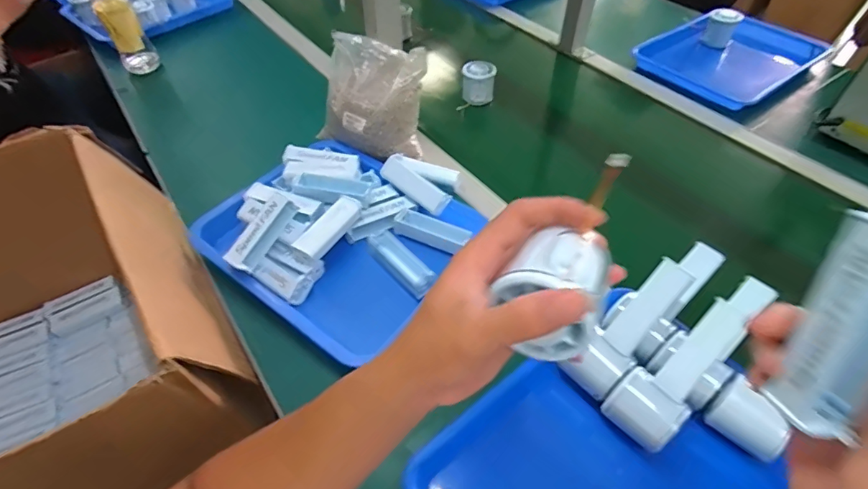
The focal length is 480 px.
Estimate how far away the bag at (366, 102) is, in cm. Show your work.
Edge pixels: (370, 37), (370, 156)
Real size ≈ 17.6 cm
Apparent size = 156 − 37 = 119 px
Distance from the camera = focal length × real size ÷ apparent size = 480 × 17.6 ÷ 119 = 71.0 cm
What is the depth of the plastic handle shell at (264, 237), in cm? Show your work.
Edge pixels: (288, 198), (235, 268)
Real size ≈ 10.6 cm
Apparent size = √((288 − 235)² + (268 − 198)²) = 88 px
Distance from the camera = focal length × real size ÷ apparent size = 480 × 10.6 ÷ 88 = 57.8 cm
